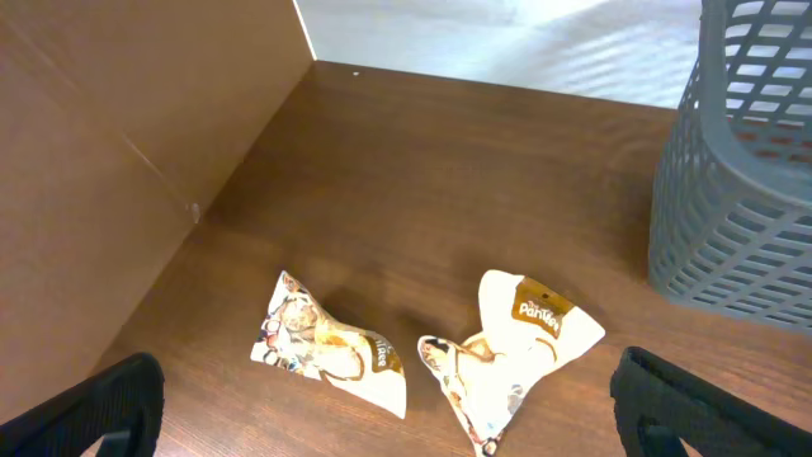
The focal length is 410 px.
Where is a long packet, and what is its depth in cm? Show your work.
Position in the image: (320, 348)
Edges: (267, 315), (403, 368)
Size in the image = sqrt((403 - 267)**2 + (368 - 315)**2) = 146 px
Physical size ~ 18.1 cm
Distance = focal length * physical size / size in the image = 410 * 18.1 / 146 = 50.8 cm
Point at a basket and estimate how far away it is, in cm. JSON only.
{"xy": [731, 208], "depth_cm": 31.2}
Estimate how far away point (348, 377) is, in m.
0.49
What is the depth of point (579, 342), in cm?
47.8
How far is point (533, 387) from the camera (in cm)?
47.7
